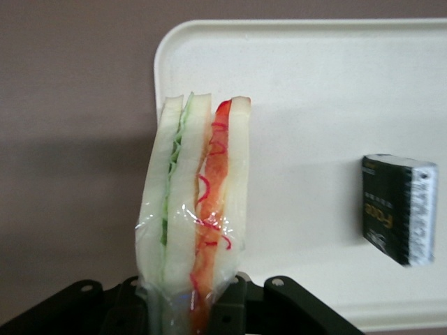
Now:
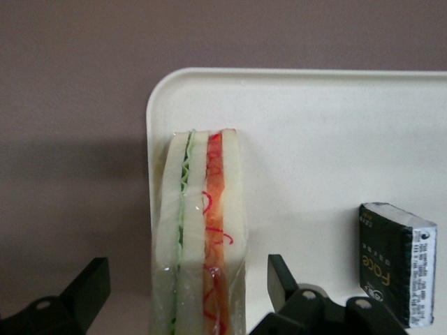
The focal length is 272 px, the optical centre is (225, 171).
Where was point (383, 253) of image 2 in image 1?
[384, 197]
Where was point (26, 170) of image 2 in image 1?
[39, 128]
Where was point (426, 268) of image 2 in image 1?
[426, 207]
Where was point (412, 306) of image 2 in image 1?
[412, 243]
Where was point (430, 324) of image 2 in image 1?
[430, 262]
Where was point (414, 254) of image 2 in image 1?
[414, 193]
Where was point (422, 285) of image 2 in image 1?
[422, 224]
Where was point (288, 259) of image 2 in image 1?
[293, 210]
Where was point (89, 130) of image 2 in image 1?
[97, 87]
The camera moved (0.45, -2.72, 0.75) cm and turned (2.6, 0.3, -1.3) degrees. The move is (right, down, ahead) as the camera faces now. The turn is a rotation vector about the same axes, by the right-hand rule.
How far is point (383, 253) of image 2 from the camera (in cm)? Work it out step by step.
Match in image 1: (384, 197)
Lens distortion: small
With the camera's turn undone = (384, 197) rotated by (-2.6, -0.3, 1.3) degrees = (382, 213)
Disparity in y = 213 - 253 = -40 px
Pixels from centre = 213 - 171 = 42 px
Depth = (focal length * move down - pixels from centre * move ahead) / disparity = (272 * (-2.72) - 42 * 0.75) / (-40) = (-739.84 - 31.5) / (-40) = -771.34 / (-40) = 19.3 cm
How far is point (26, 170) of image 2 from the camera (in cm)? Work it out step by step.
Match in image 1: (39, 128)
Lens distortion: small
With the camera's turn undone = (39, 128) rotated by (-2.6, -0.3, 1.3) degrees = (39, 136)
Disparity in y = 136 - 170 = -34 px
Pixels from centre = 136 - 171 = -35 px
Depth = (focal length * move down - pixels from centre * move ahead) / disparity = (272 * (-2.72) - (-35) * 0.75) / (-34) = (-739.84 - (-26.25)) / (-34) = -713.59 / (-34) = 21.0 cm
